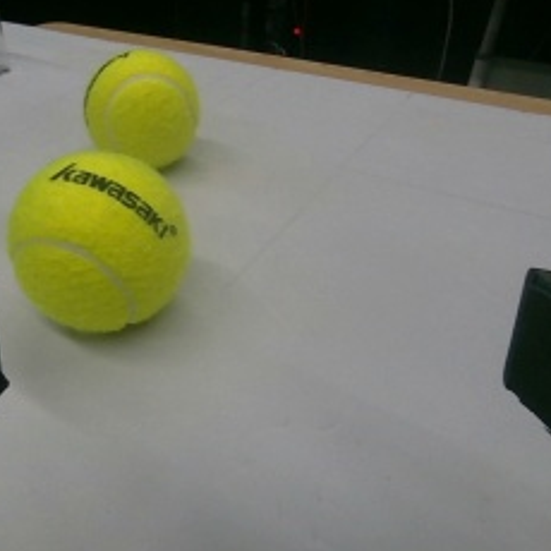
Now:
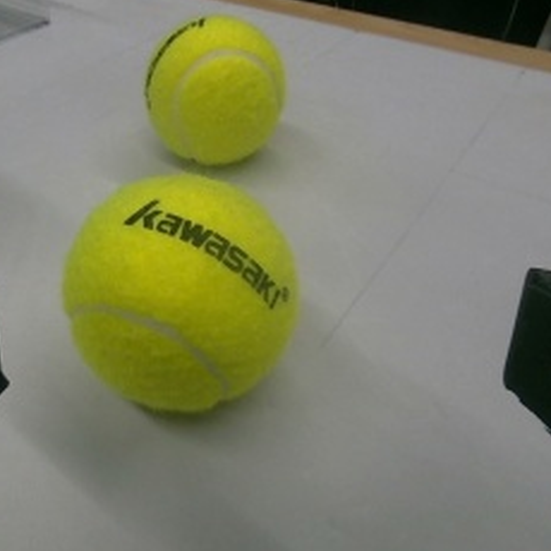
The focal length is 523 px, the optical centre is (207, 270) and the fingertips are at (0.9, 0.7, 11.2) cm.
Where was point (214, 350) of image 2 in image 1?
[116, 266]
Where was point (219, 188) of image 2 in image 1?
[122, 156]
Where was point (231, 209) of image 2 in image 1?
[128, 167]
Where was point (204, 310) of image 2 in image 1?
[108, 234]
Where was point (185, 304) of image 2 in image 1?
[93, 231]
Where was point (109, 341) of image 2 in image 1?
[39, 264]
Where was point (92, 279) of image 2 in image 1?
[26, 220]
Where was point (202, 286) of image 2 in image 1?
[105, 217]
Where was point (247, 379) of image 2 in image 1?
[147, 295]
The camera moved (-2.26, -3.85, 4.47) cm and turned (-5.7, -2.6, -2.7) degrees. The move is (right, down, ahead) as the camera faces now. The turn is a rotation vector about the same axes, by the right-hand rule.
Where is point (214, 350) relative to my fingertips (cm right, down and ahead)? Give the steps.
Match in image 1: (116, 266)
Lens distortion: small
Without the rotation = (116, 266) rotated by (5.7, 2.6, 2.7) degrees = (141, 210)
Disparity in y = 210 - 350 = -140 px
Pixels from centre = 210 - 270 = -60 px
Depth = (focal length * move down - pixels from centre * move ahead) / disparity = (523 * (-3.85) - (-60) * 4.47) / (-140) = (-2013.55 - (-268.2)) / (-140) = -1745.35 / (-140) = 12.5 cm
Right of the camera = (x - centre x) * depth / focal length = (214 - 207) * 12.5 / 523 = 0.2 cm
Down from the camera = (y - centre y) * depth / focal length = (350 - 270) * 12.5 / 523 = 1.9 cm
Offset = (right, down, depth) - fingertips = (0.2, 1.9, 12.5) - (0.9, 0.7, 11.2) = (-0.7, 1.2, 1.3) cm
If I closed now, would that point be between the fingertips? maybe
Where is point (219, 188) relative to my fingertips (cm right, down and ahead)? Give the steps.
Match in image 1: (122, 156)
Lens distortion: small
Without the rotation = (122, 156) rotated by (5.7, 2.6, 2.7) degrees = (151, 98)
Disparity in y = 98 - 188 = -90 px
Pixels from centre = 98 - 270 = -172 px
Depth = (focal length * move down - pixels from centre * move ahead) / disparity = (523 * (-3.85) - (-172) * 4.47) / (-90) = (-2013.55 - (-768.84)) / (-90) = -1244.71 / (-90) = 13.8 cm
Right of the camera = (x - centre x) * depth / focal length = (219 - 207) * 13.8 / 523 = 0.3 cm
Down from the camera = (y - centre y) * depth / focal length = (188 - 270) * 13.8 / 523 = -2.2 cm
Offset = (right, down, depth) - fingertips = (0.3, -2.2, 13.8) - (0.9, 0.7, 11.2) = (-0.6, -2.9, 2.6) cm
If I closed now, would that point be between the fingertips? no
